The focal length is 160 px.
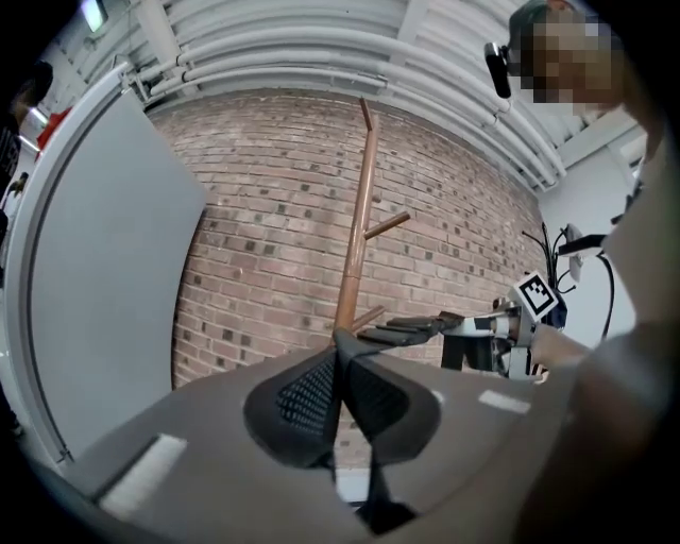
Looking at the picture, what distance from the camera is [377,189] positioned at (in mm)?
658

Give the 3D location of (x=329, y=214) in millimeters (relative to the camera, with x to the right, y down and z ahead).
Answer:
(-31, -228, 616)

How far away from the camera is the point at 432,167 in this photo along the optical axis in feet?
2.39

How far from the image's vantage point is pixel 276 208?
59.6 centimetres

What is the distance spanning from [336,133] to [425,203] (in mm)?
588

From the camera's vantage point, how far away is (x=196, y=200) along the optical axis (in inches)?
17.31

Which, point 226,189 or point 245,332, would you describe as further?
point 226,189

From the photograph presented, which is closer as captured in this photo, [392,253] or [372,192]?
[372,192]

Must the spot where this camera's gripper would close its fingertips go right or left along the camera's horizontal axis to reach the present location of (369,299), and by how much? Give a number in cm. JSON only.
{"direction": "right", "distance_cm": 11.1}

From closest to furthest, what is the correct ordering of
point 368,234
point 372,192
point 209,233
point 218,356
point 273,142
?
point 368,234 → point 372,192 → point 218,356 → point 209,233 → point 273,142

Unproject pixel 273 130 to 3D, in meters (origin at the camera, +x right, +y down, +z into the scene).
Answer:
(-0.341, -0.755, 0.655)

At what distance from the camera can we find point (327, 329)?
55.7 cm

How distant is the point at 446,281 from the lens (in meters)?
0.64

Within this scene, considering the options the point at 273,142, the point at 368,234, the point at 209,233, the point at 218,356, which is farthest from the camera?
the point at 273,142

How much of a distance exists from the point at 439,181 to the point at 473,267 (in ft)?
1.61

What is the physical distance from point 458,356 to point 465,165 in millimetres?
1229

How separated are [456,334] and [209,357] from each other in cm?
77.9

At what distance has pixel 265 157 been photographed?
62.4cm

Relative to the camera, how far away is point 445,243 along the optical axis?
66.0cm

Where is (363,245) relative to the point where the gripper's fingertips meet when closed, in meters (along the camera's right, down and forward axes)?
(0.039, -0.099, 0.174)

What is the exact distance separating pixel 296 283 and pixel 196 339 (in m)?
0.48

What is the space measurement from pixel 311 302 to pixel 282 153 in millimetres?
697

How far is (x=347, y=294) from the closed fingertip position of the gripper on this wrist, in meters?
0.16

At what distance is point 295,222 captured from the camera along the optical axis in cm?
59.7

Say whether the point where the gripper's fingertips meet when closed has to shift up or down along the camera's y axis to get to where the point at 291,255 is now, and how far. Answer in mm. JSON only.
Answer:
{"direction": "up", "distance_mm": 111}

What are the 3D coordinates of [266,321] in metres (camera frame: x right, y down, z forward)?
(-0.258, 0.182, 0.536)

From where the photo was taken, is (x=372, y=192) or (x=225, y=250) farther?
(x=225, y=250)
